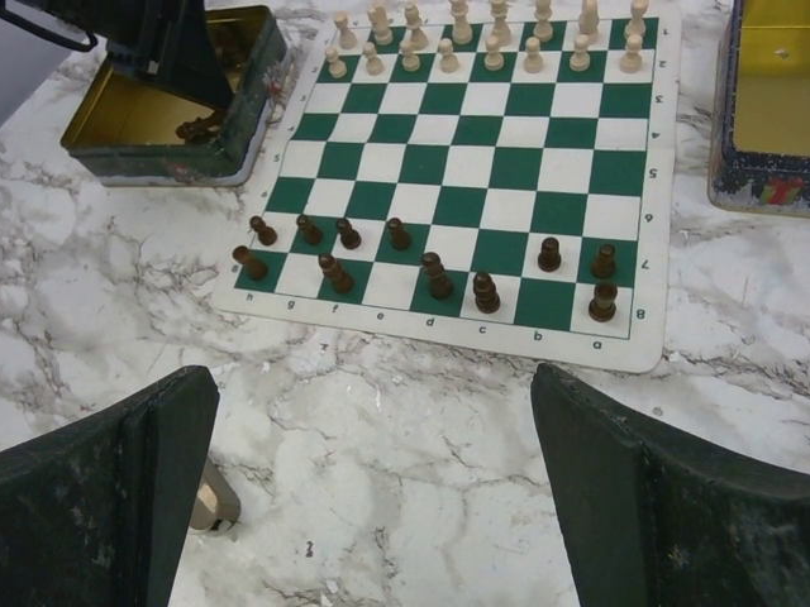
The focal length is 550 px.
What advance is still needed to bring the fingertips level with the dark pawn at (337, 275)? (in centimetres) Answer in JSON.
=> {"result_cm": 20}
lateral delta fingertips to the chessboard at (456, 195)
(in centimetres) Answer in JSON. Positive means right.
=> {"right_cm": 6}
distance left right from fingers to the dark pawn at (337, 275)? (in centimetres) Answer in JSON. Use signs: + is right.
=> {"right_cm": -3}
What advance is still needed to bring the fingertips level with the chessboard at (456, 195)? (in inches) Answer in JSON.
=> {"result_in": 10}
